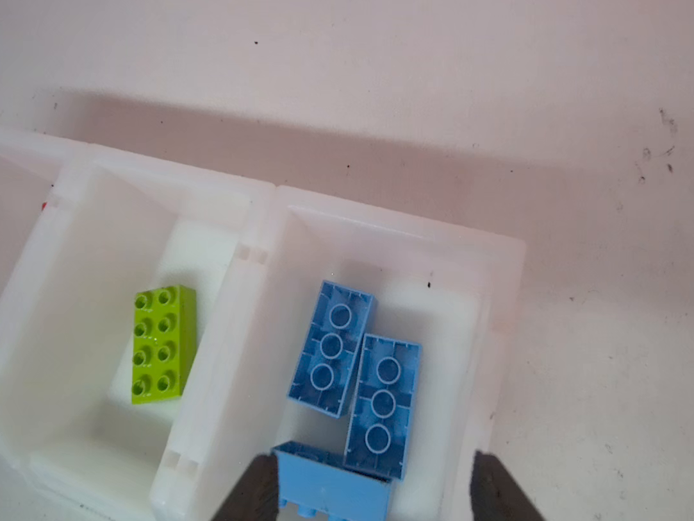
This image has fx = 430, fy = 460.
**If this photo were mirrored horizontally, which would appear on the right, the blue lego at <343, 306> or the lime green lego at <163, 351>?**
the lime green lego

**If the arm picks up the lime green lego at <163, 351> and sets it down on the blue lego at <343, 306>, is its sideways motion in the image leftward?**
no

